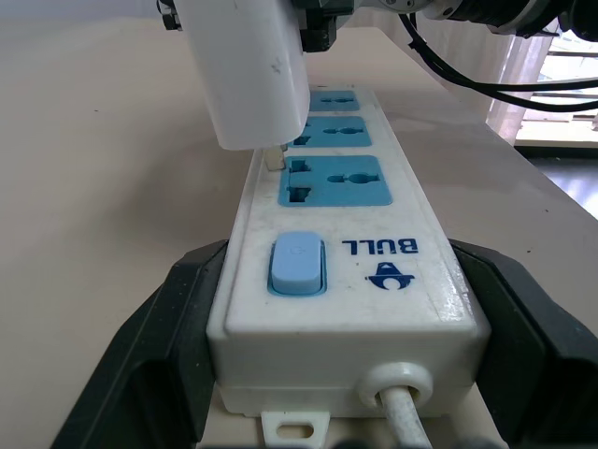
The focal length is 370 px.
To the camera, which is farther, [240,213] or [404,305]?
[240,213]

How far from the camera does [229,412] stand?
0.292 ft

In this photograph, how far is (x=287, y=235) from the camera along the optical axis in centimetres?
9.0

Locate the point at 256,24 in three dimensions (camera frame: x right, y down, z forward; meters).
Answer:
(-0.009, -0.041, 0.075)

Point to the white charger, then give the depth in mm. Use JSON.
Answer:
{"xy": [248, 66], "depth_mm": 79}

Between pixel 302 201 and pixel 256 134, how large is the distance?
0.095 feet

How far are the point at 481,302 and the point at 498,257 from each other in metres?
0.01

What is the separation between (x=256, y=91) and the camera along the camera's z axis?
8.3 centimetres

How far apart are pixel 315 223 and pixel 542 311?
5.4 centimetres

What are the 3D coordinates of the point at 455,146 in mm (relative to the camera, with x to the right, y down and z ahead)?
(96, -48, 225)

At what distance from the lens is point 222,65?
7.9 centimetres

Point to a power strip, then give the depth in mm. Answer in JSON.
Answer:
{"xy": [346, 253], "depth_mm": 89}

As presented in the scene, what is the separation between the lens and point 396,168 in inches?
4.95

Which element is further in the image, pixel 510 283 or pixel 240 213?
pixel 240 213

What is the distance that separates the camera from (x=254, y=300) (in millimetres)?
77

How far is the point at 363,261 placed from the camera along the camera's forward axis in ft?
0.28

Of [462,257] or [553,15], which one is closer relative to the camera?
[462,257]

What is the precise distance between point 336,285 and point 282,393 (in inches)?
1.09

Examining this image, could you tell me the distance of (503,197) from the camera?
0.18 m
